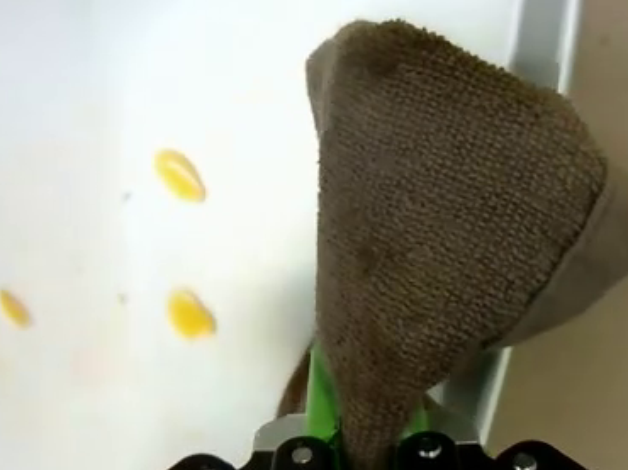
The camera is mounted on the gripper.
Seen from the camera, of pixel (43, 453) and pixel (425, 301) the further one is pixel (43, 453).
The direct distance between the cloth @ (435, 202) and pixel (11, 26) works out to 8.4 inches.
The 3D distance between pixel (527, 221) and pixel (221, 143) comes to 6.1 inches.
